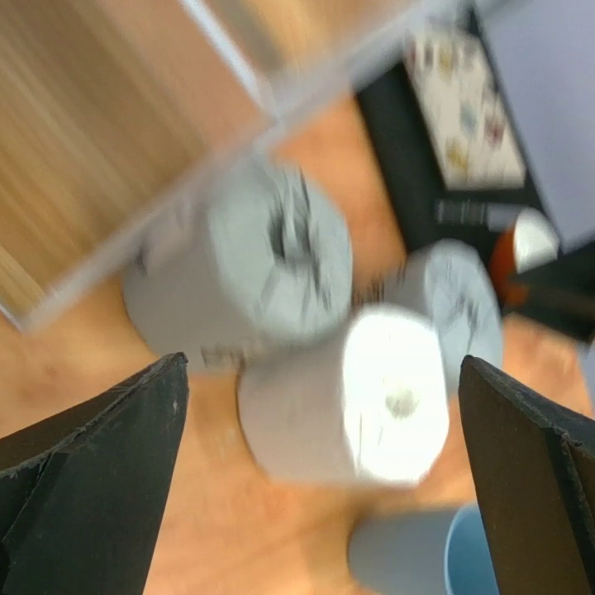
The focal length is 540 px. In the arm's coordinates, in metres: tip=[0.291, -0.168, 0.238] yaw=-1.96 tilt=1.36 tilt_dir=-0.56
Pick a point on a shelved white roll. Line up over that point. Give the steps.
Shelved white roll: pixel (341, 402)
Where the gripper would land: (76, 454)
Gap right in the image ~ 0.108 m
Gap up in the image ~ 0.030 m
Image right, in the arm's axes = (cos(yaw), sin(yaw)) = (cos(-1.96), sin(-1.96)) = (-0.379, -0.925)
Image up, in the arm's axes = (-sin(yaw), cos(yaw)) = (0.925, -0.379)
Move = gap right * image right + gap up * image up = 0.108 * (-0.379, -0.925) + 0.030 * (0.925, -0.379) = (-0.013, -0.111) m
Goal = tip + move = (0.291, -0.168) + (-0.013, -0.111) = (0.278, -0.279) m
Length of the move = sqrt((-0.013)**2 + (-0.111)**2) = 0.112 m
Lined up before the move (within 0.02 m)? 0.112 >= 0.02, so no
